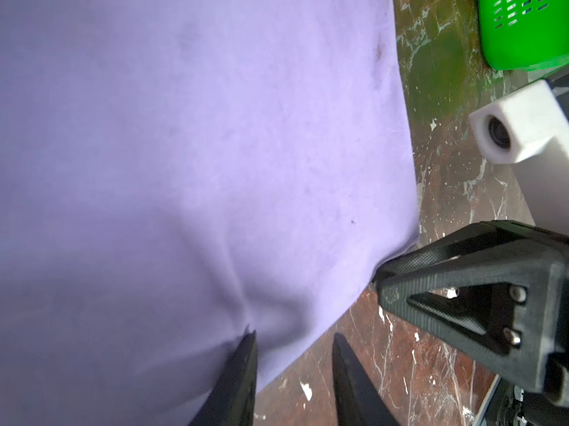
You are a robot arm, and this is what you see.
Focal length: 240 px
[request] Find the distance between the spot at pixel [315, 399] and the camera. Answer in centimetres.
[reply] 13.3 cm
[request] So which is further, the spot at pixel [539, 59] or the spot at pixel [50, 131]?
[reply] the spot at pixel [539, 59]
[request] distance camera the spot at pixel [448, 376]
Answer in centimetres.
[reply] 22.8 cm
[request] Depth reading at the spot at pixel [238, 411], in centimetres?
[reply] 7.0 cm
